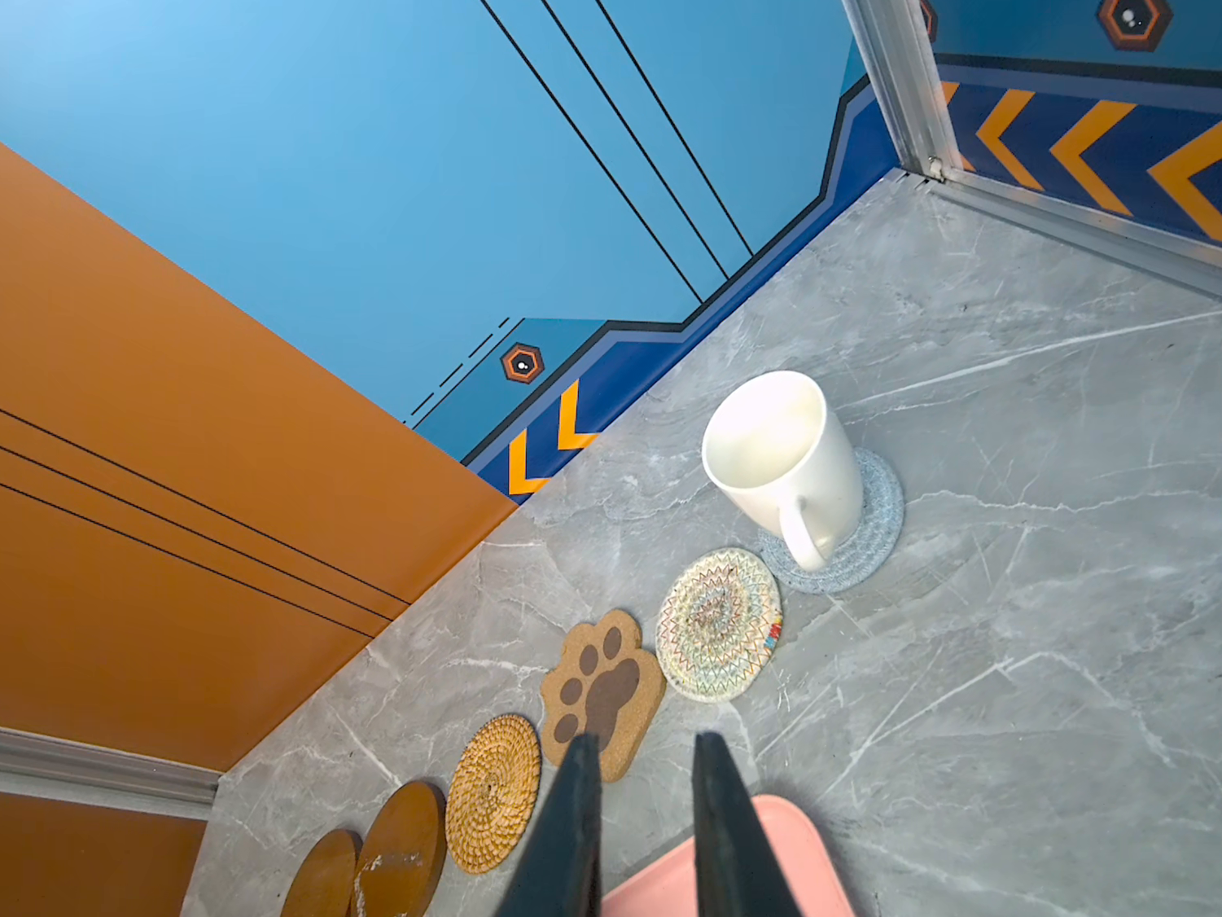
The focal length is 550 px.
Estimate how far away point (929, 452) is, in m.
0.376
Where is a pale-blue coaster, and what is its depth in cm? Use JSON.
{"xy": [865, 549], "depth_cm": 36.0}
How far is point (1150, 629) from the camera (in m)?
0.262
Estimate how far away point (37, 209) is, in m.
0.415
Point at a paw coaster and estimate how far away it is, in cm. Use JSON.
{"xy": [605, 684], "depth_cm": 43.3}
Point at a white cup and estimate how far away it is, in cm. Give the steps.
Location: (779, 423)
Edges: (727, 396), (857, 523)
Size in the image = sqrt((857 - 727)**2 + (523 - 396)**2) = 182 px
Physical size ~ 11.2 cm
Distance from the camera = focal length * physical size / size in the image = 550 * 11.2 / 182 = 33.8 cm
